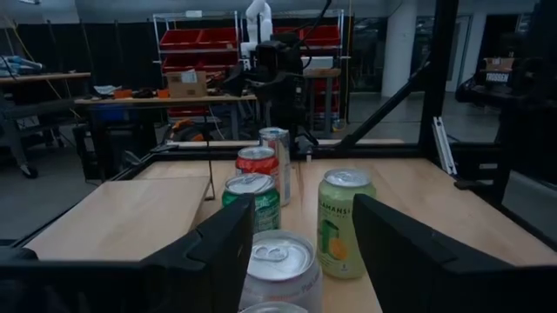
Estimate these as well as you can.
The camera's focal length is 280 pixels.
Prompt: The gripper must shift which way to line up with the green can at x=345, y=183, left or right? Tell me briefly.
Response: The green can at x=345, y=183? right.

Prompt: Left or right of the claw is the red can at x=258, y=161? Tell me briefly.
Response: Left for the red can at x=258, y=161.

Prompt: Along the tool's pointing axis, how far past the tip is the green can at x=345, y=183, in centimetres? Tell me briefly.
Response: Still 17.9 cm.

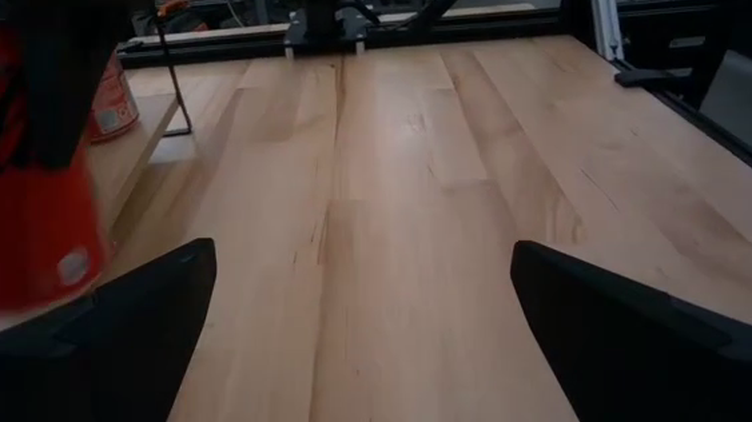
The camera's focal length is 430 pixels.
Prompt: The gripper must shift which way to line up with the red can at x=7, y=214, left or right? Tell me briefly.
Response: The red can at x=7, y=214? left.

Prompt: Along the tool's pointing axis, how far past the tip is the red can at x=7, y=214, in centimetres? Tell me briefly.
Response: Still 6.3 cm.

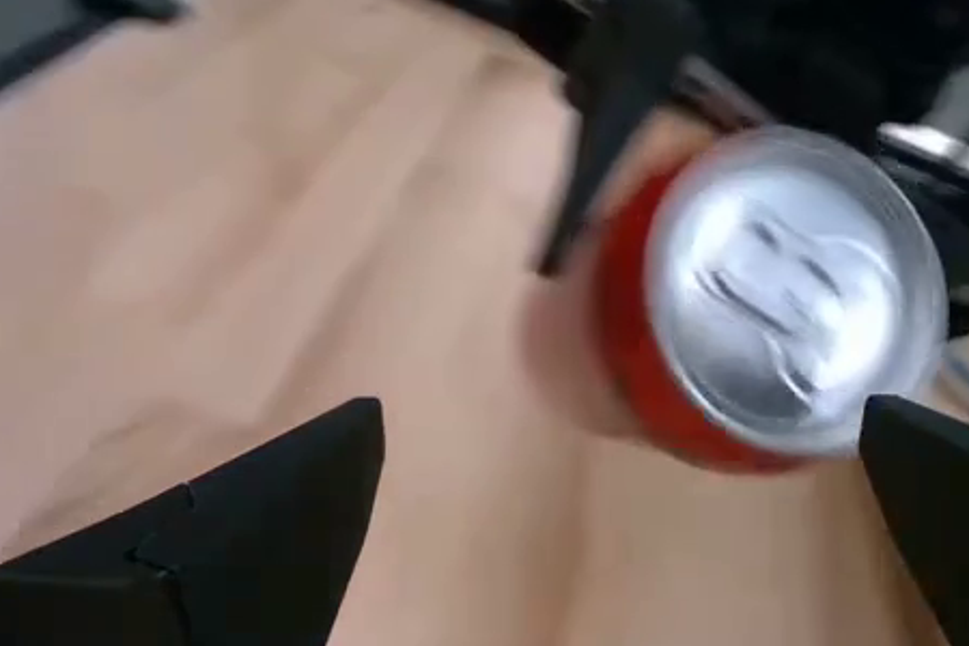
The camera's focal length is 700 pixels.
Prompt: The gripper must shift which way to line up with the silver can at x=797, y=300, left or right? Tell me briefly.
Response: The silver can at x=797, y=300? right.

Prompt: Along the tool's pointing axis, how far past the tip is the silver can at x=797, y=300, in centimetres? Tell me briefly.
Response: Still 2.0 cm.

